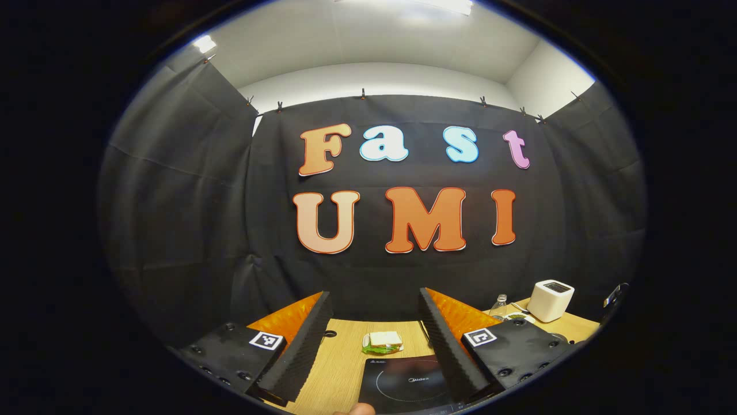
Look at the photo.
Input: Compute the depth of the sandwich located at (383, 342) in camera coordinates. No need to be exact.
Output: Roughly 45 cm from the viewpoint.
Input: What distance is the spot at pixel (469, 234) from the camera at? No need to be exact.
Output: Depth: 68 cm.
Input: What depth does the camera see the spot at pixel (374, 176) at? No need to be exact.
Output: 78 cm.
